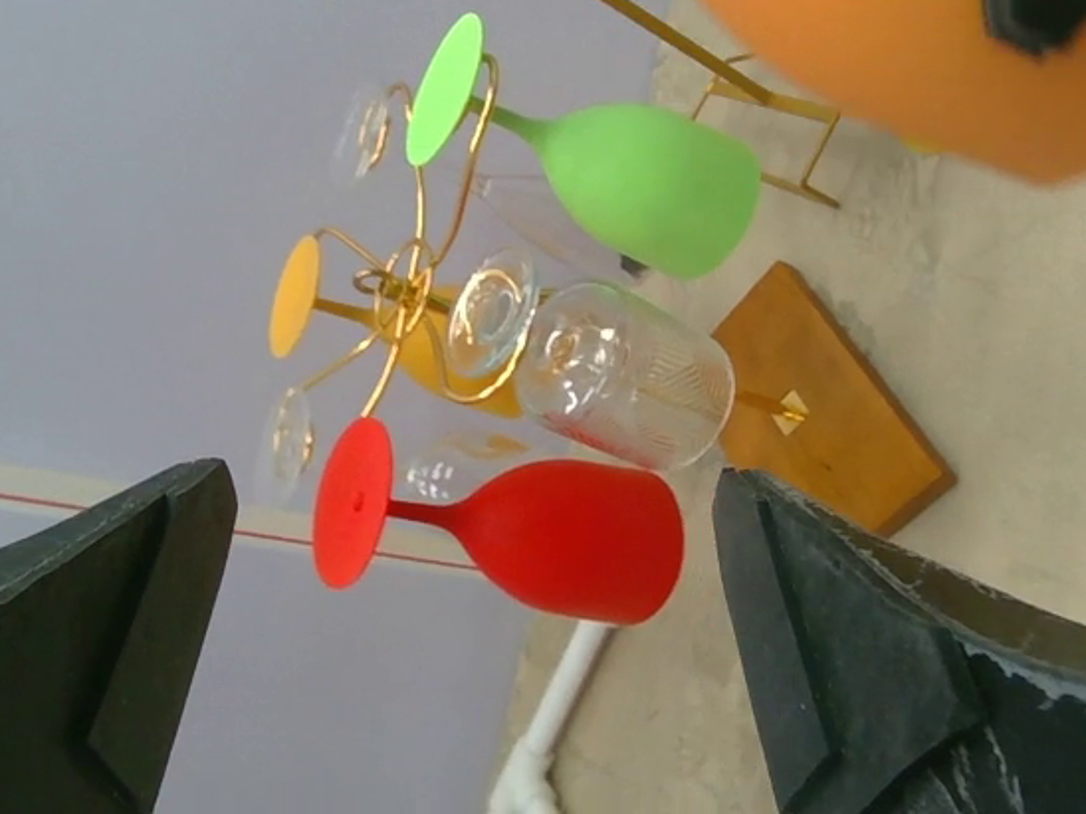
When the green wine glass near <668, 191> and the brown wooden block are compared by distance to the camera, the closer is the green wine glass.
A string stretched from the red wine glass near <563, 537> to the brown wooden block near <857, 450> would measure 23.7cm.
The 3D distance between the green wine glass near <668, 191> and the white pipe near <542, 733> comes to 48.7cm.
